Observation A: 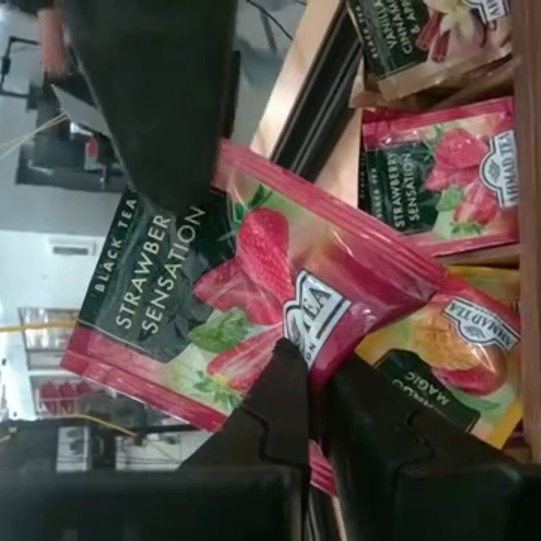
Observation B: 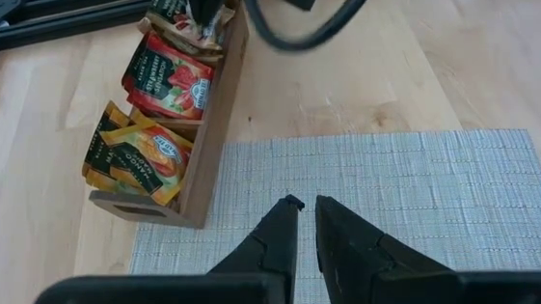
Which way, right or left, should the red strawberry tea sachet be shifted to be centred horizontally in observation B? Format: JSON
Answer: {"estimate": "right"}
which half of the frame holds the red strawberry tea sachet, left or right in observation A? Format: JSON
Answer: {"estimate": "right"}
